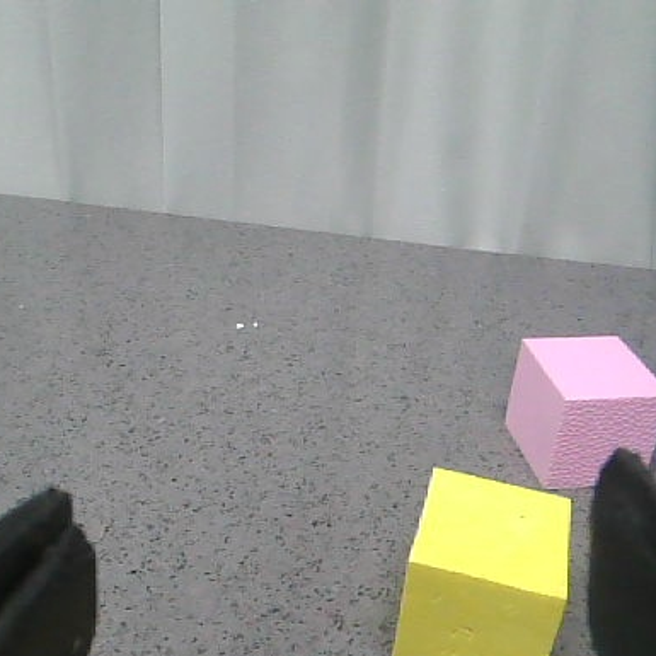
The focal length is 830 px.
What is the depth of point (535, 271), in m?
0.700
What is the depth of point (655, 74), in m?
0.648
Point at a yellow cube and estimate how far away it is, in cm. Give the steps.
Location: (486, 578)
Edge pixels: (409, 563), (565, 606)
Size in pixels = sqrt((565 - 409)^2 + (606 - 563)^2) = 162 px
Actual size ≈ 5.9 cm
Distance from the camera = focal length * actual size / size in pixels = 830 * 5.9 / 162 = 30.2 cm
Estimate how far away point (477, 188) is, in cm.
70.6
